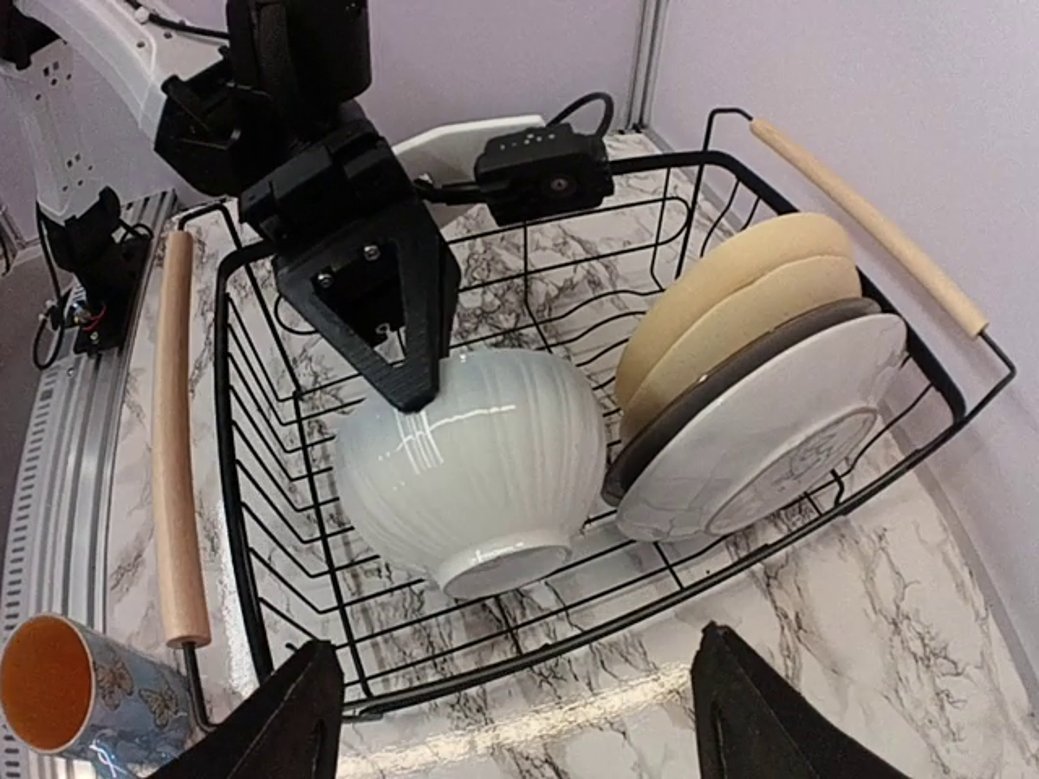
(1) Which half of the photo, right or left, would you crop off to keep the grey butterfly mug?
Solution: right
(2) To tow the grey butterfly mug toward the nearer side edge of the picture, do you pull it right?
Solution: no
